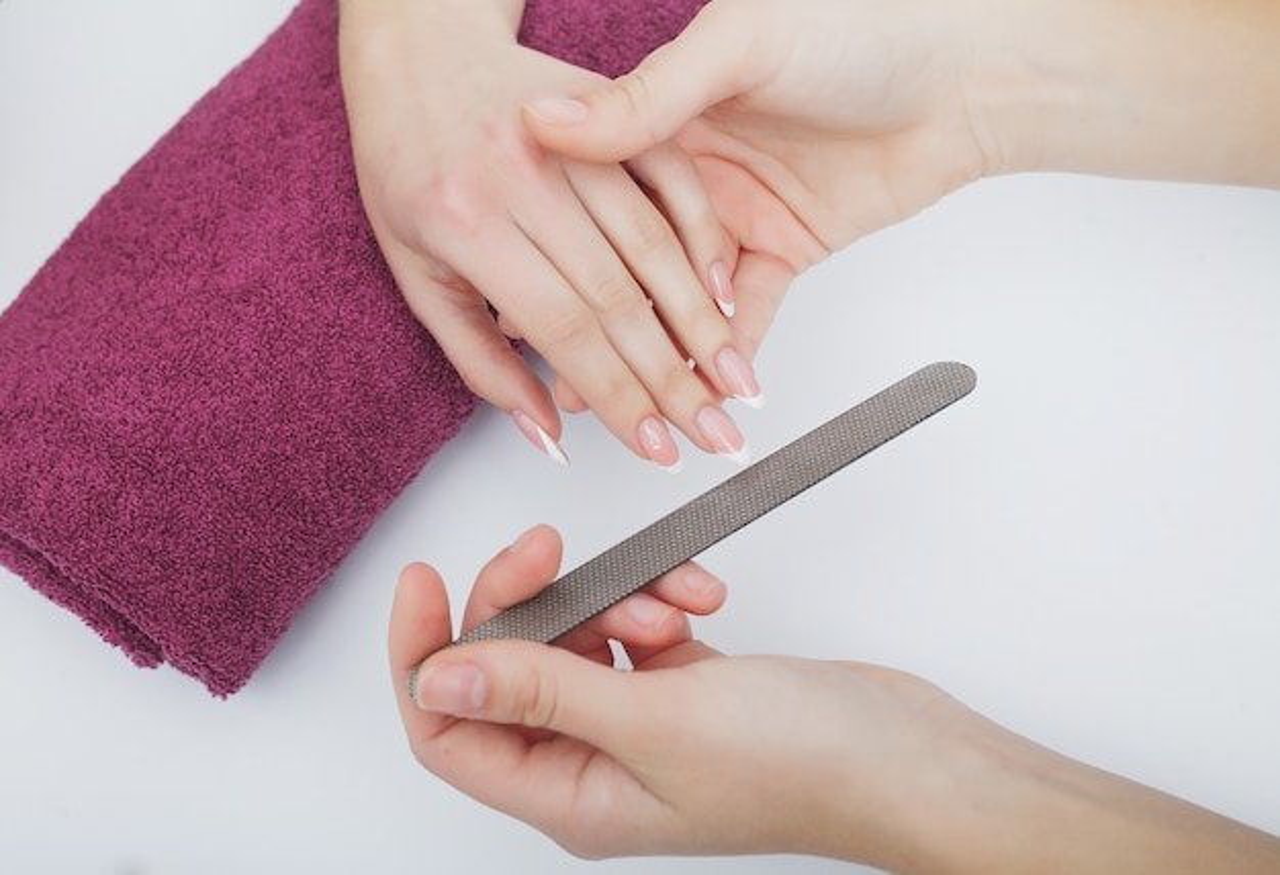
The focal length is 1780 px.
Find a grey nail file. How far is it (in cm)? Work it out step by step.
Pixel: (726, 505)
Opposite edges: (461, 640), (968, 366)
Apparent size = √((968 - 461)² + (640 - 366)²) = 576 px
Real size ≈ 15.9 cm
Distance from the camera = focal length × real size / apparent size = 1780 × 15.9 / 576 = 49.1 cm
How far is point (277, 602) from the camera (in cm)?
53.4
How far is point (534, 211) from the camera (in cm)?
51.4
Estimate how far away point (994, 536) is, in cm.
57.0
